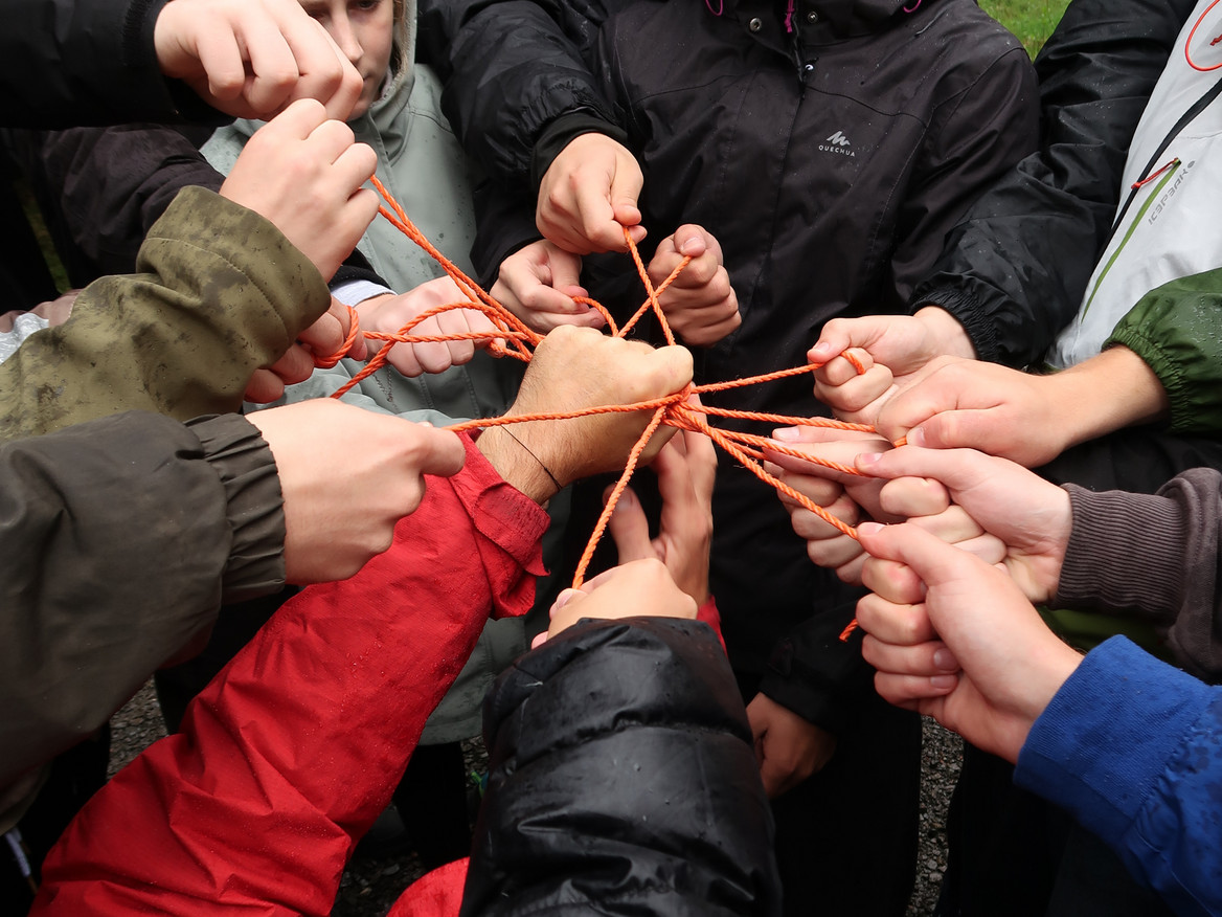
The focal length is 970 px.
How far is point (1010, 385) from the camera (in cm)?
72.9
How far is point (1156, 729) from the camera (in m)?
0.541
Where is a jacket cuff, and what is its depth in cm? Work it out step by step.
Pixel: (246, 505)
Edges: (231, 415), (263, 594)
Span in pixels = sqrt((263 - 231)**2 + (594 - 415)**2) = 182 px
Real span ~ 10.0 cm
Depth = focal length * real span / span in pixels = 970 * 10.0 / 182 = 53.3 cm
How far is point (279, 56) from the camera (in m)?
0.665
